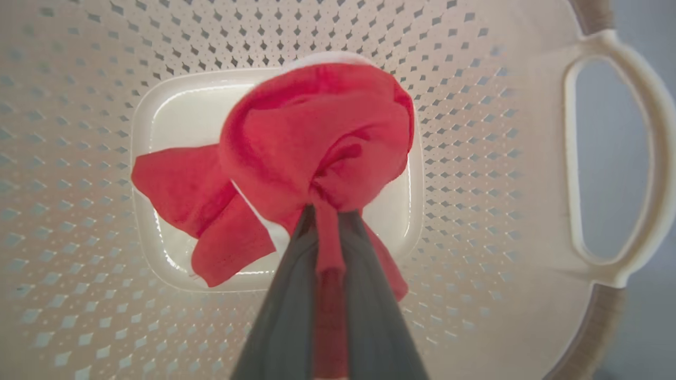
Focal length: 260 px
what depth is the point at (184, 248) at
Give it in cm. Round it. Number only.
23
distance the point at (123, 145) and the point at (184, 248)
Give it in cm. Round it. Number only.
10
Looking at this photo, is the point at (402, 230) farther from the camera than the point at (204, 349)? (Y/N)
Y
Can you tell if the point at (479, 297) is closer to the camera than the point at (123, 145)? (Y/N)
Y
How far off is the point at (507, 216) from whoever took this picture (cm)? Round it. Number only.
18
